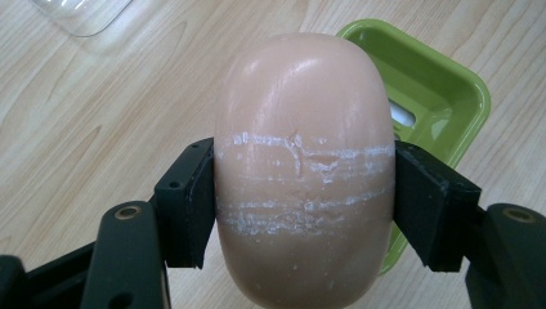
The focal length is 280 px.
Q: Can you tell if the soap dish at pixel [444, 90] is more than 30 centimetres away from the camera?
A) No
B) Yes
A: A) No
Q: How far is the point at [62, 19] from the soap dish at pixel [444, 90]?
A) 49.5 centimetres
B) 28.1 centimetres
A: B) 28.1 centimetres
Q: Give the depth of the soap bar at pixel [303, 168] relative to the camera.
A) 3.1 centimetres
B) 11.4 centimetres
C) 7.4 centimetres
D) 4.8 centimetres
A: C) 7.4 centimetres
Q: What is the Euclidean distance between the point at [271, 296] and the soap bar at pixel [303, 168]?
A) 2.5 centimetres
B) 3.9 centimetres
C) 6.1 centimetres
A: B) 3.9 centimetres
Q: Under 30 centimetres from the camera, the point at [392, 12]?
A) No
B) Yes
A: B) Yes
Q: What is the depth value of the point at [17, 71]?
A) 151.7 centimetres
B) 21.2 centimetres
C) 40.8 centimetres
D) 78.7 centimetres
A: B) 21.2 centimetres
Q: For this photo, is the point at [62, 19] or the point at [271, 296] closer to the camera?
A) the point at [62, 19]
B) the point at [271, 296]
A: B) the point at [271, 296]
